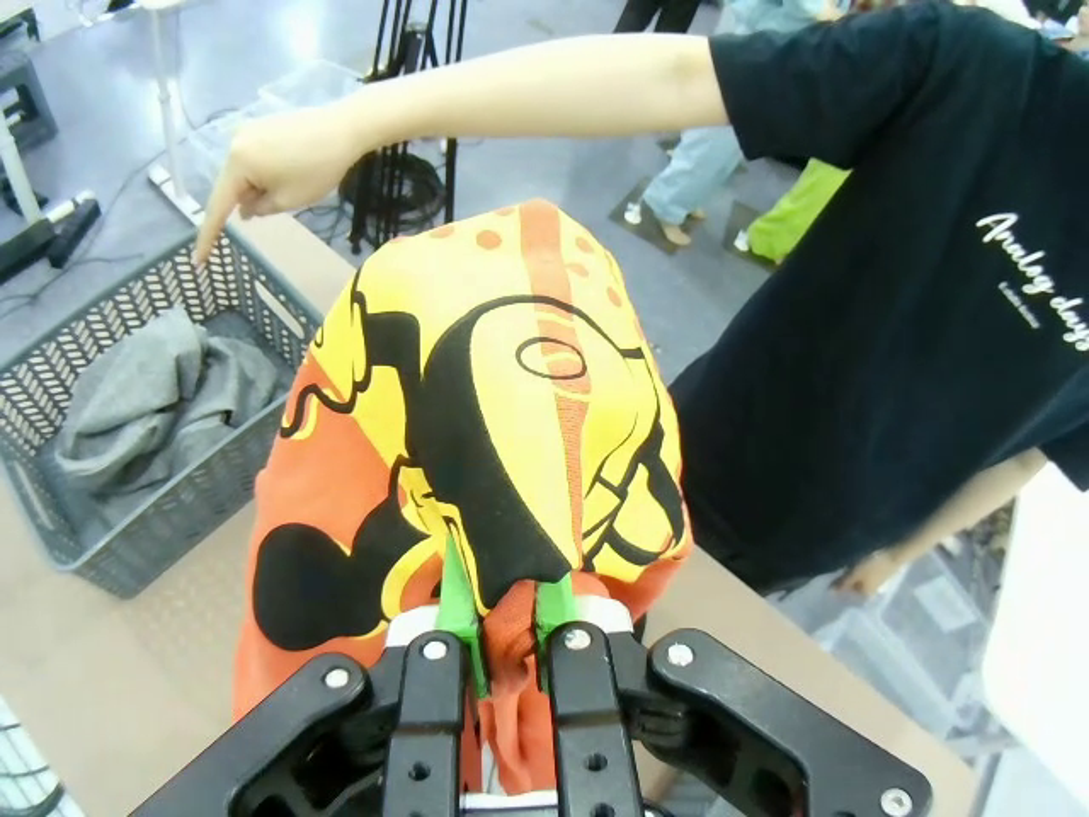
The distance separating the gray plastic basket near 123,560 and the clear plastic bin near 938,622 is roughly 203.2 cm.
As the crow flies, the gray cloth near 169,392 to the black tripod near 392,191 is 170.9 cm.
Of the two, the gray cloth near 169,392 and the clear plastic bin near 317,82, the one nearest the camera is the gray cloth.
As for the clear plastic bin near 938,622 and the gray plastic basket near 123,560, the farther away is the clear plastic bin.
